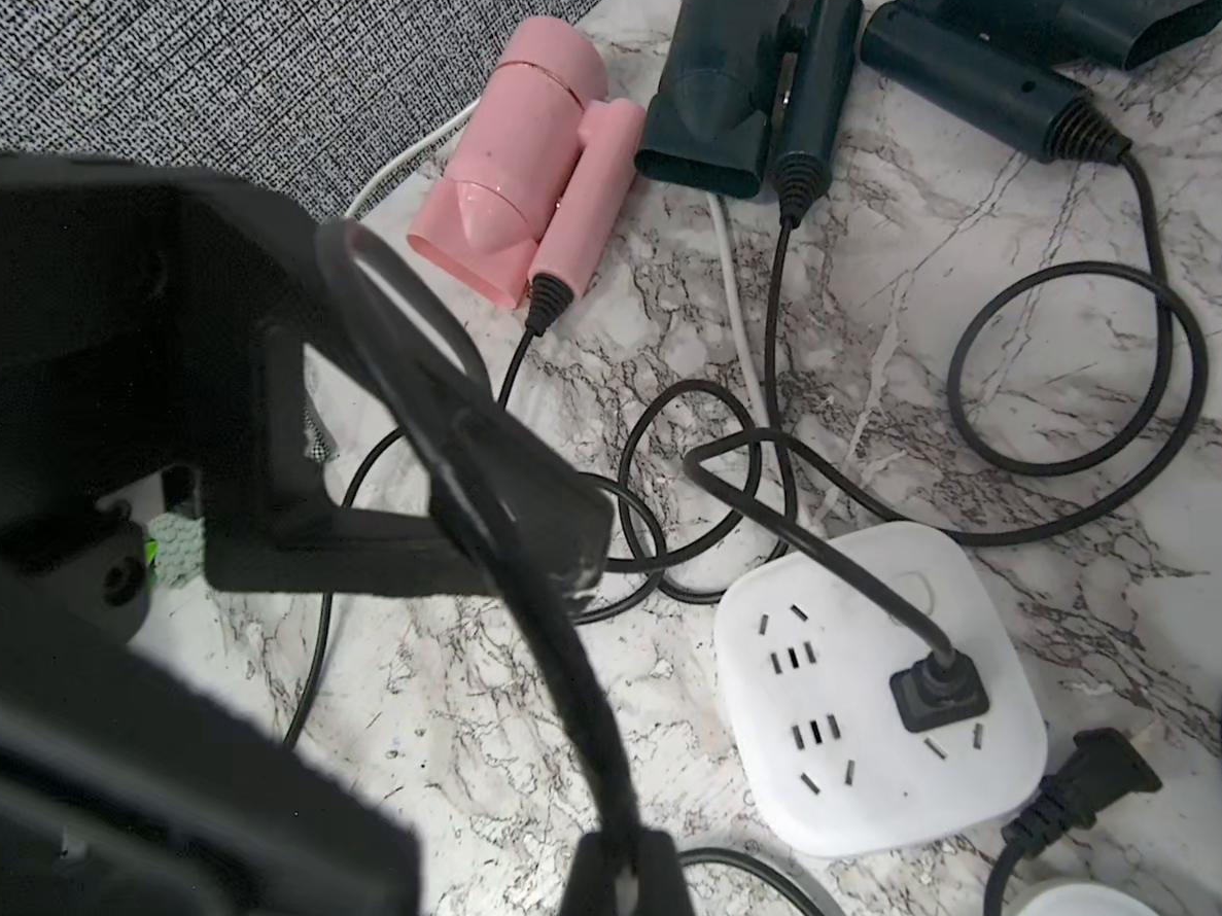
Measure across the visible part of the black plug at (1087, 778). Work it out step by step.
Real size ≈ 4.1 cm
Opposite edges: (1016, 817), (1137, 751)
Size in the image = √((1137 − 1016)² + (817 − 751)²) = 138 px
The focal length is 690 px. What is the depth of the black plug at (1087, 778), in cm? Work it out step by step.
Distance from the camera = focal length × real size / size in the image = 690 × 4.1 / 138 = 20.5 cm
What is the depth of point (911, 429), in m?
0.31
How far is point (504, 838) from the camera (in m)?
0.29
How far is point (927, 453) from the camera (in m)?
0.30
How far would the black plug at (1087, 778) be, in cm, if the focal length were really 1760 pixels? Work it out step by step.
Distance from the camera = focal length × real size / size in the image = 1760 × 4.1 / 138 = 52.3 cm
